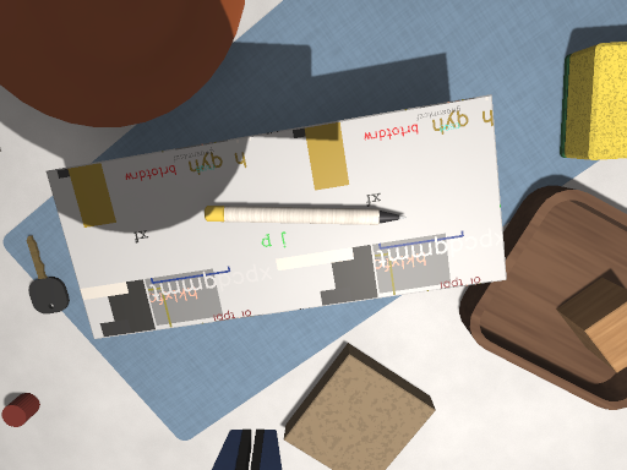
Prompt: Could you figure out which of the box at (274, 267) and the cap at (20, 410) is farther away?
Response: The cap sits farther back.

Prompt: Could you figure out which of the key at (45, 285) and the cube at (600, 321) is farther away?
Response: The key sits farther back.

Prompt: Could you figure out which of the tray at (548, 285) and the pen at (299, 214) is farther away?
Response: The tray sits farther back.

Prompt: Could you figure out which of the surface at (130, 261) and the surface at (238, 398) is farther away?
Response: The surface at (238, 398) sits farther back.

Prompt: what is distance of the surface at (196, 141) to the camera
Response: Roughly 315 millimetres.

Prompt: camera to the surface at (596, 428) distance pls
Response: It's 352 millimetres away.

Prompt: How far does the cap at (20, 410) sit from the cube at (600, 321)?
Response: I get 423 millimetres.

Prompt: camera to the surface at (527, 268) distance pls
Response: Looks like 323 millimetres.

